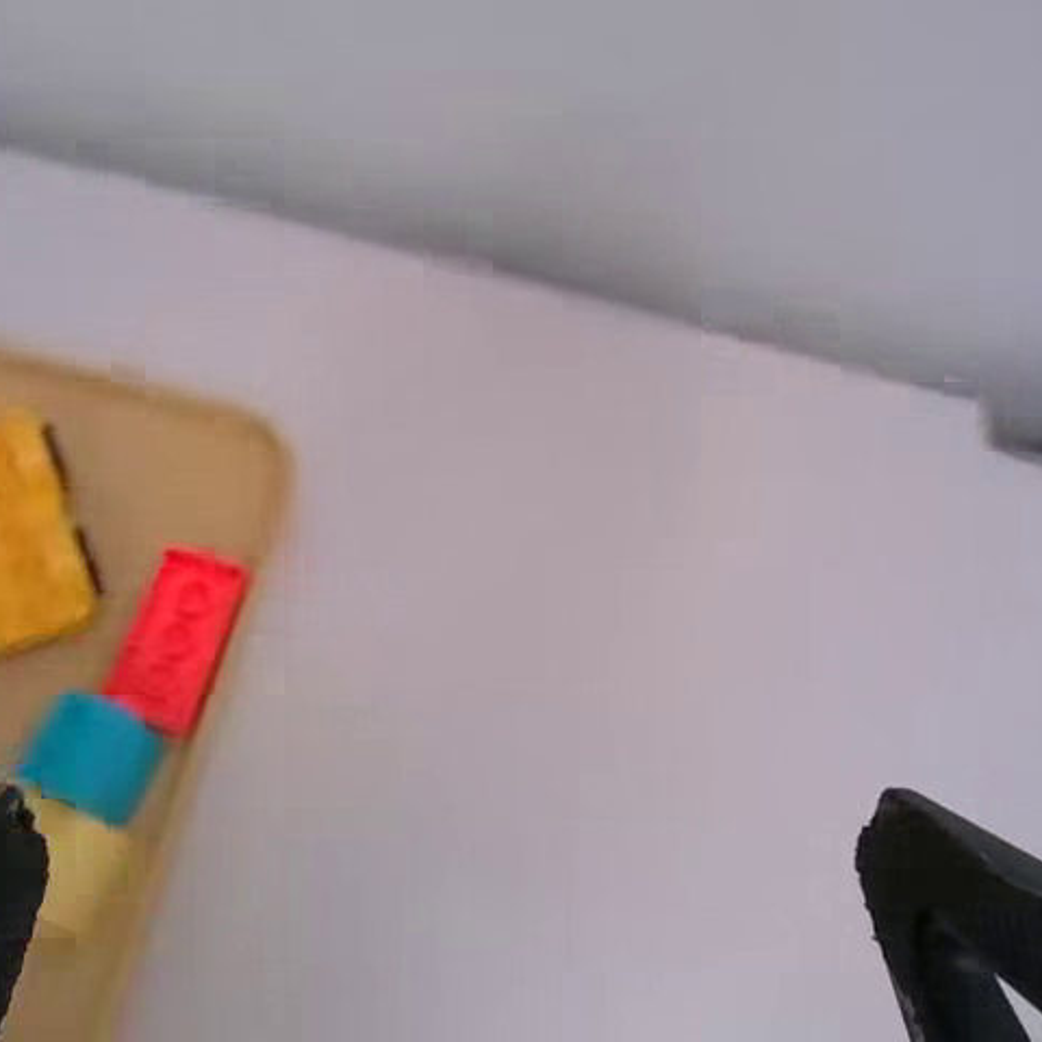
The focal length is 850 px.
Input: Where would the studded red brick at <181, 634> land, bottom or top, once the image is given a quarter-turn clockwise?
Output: top
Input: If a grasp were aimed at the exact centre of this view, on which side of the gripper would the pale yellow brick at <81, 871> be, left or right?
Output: left
